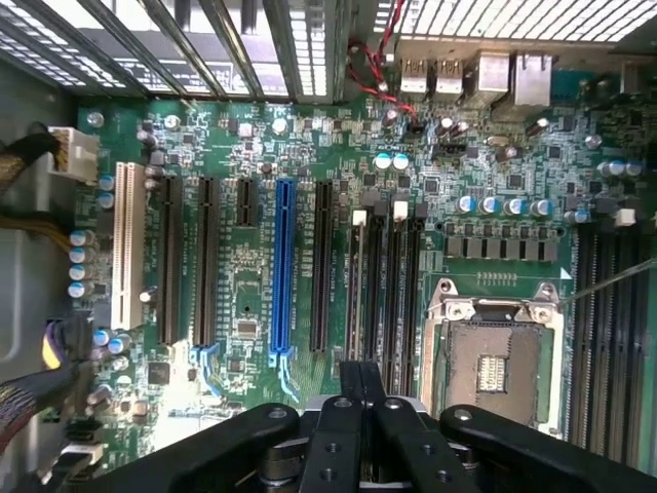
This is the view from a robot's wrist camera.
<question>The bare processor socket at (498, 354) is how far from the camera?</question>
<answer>8.6 inches.</answer>
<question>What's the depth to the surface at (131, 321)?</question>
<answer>8.2 inches.</answer>
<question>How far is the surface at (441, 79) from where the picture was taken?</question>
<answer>7.9 inches.</answer>
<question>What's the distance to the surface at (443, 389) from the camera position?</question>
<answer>8.6 inches.</answer>
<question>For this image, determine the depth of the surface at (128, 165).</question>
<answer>8.0 inches.</answer>
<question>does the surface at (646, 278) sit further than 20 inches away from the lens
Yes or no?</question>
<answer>No.</answer>
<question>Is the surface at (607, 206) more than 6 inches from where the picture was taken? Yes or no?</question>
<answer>Yes.</answer>
